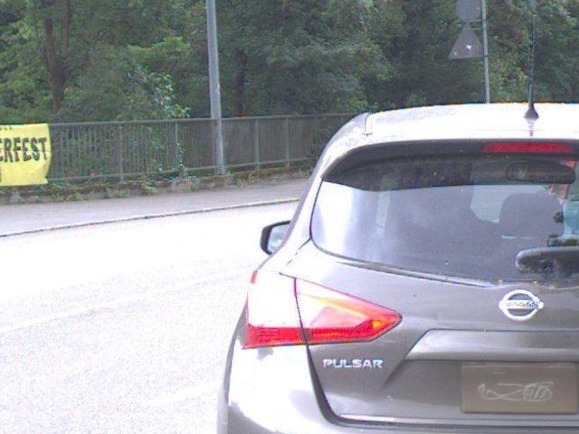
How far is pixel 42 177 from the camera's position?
4675 cm

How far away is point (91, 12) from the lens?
50.9 metres

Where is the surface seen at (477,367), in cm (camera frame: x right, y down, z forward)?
(50, 40, 818)

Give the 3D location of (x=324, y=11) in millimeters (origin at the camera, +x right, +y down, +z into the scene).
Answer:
(715, -4268, 63584)

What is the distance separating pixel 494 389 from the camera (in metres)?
8.15

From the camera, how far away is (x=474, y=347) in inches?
322

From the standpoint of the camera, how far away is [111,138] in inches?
1968

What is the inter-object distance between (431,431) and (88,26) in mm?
47464

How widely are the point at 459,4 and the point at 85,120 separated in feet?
76.0

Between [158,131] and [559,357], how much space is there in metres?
42.2

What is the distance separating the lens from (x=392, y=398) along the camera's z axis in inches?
325

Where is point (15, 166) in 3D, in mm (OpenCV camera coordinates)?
(-4146, -759, 46272)

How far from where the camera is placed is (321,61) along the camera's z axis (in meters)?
58.3

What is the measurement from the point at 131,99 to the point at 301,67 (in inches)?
447

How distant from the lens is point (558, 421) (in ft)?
26.9

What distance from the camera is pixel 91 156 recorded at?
1918 inches
